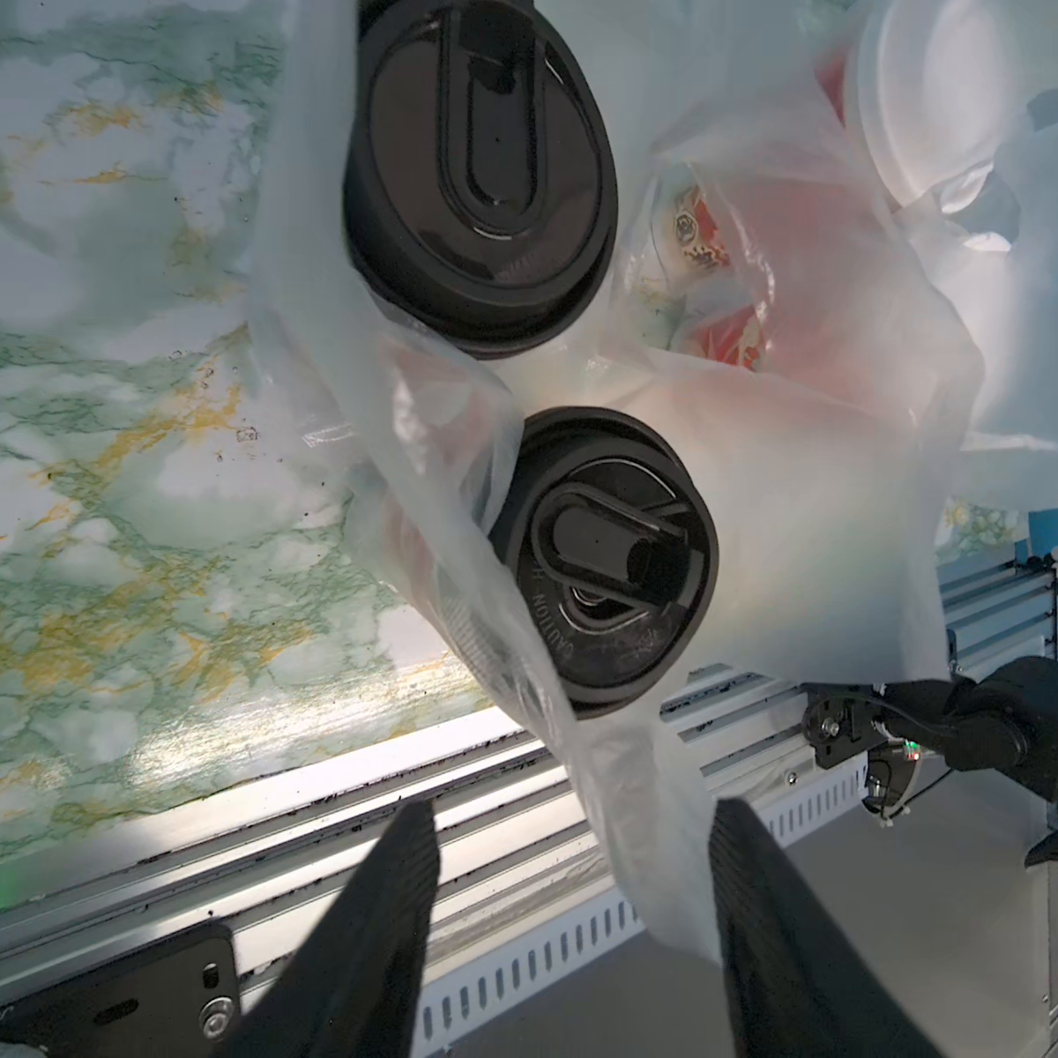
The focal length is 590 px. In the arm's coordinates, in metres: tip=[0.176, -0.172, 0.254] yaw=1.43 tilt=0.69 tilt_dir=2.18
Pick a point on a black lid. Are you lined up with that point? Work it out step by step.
Black lid: at (603, 538)
Where the gripper would land if lowered vertically: (317, 596)
Gap right in the image ~ 0.050 m
Gap up in the image ~ 0.038 m
Image right, in the arm's axes = (cos(yaw), sin(yaw)) = (cos(1.43), sin(1.43)) = (0.140, 0.990)
Image up, in the arm's axes = (-sin(yaw), cos(yaw)) = (-0.990, 0.140)
Move = gap right * image right + gap up * image up = 0.050 * (0.140, 0.990) + 0.038 * (-0.990, 0.140) = (-0.031, 0.055) m
Goal = tip + move = (0.176, -0.172) + (-0.031, 0.055) = (0.145, -0.117) m
Distance to move = sqrt((-0.031)**2 + 0.055**2) = 0.063 m
Lined up (within 0.02 m)? 0.063 >= 0.02, so no
